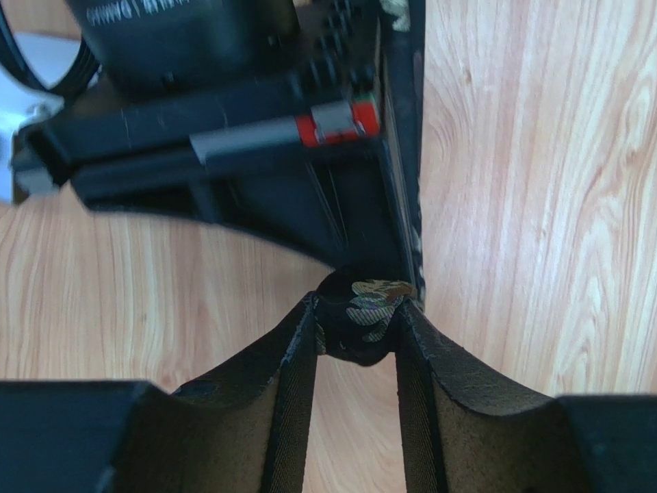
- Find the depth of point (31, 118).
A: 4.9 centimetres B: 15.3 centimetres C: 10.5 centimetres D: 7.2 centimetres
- B
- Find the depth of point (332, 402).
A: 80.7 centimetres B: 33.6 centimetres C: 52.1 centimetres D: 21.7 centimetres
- D
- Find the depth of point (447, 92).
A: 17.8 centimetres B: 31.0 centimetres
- A
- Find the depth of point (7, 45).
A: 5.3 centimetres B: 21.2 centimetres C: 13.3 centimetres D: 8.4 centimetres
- C
